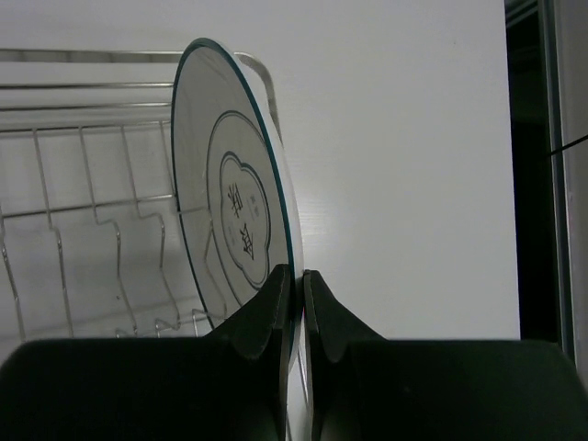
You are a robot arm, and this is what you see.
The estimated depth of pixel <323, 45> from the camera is 386 millimetres.
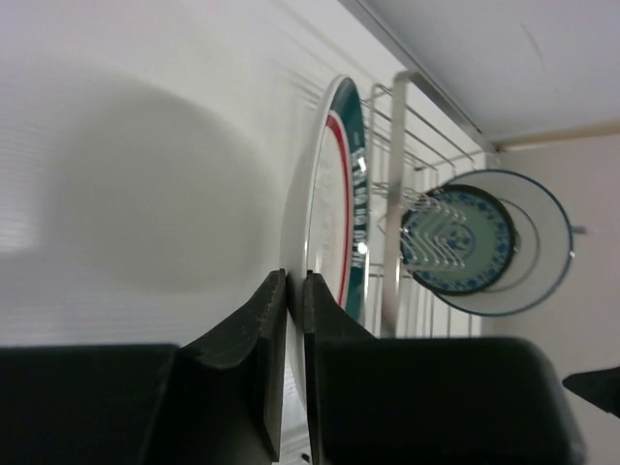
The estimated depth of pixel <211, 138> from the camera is 302 millimetres.
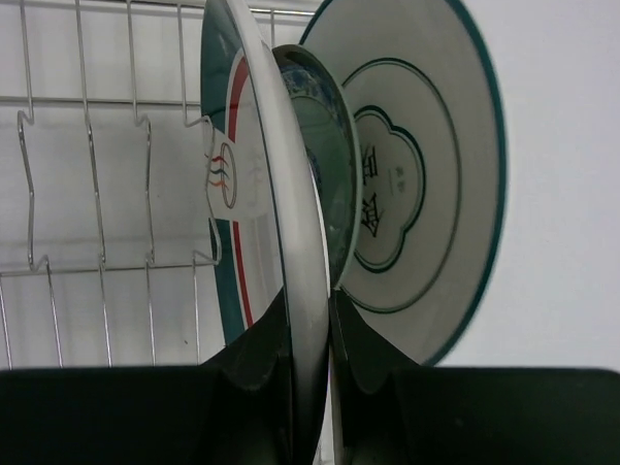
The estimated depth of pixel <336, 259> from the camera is 187 millimetres.
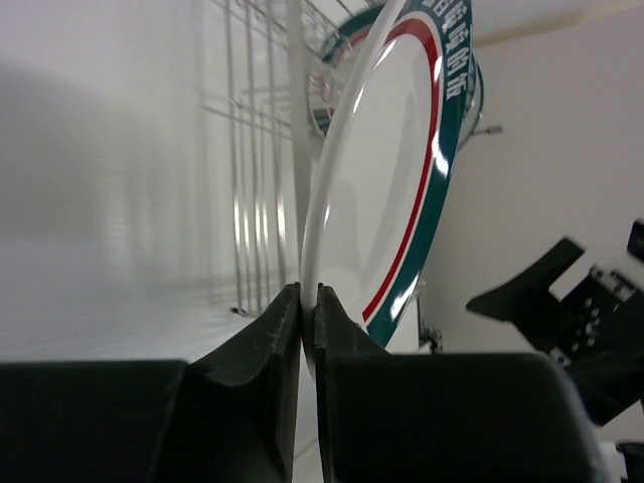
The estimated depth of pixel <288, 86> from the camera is 474 millimetres.
